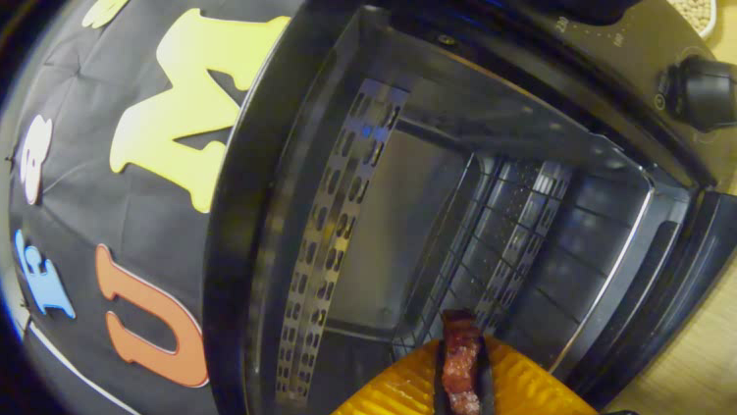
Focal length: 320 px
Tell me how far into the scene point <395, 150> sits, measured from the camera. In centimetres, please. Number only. 29.2
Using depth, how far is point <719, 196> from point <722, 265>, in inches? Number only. 1.4
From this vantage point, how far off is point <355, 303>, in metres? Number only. 0.322
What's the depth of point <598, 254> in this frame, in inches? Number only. 4.9
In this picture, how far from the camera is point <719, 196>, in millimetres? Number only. 70
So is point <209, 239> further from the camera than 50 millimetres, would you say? yes
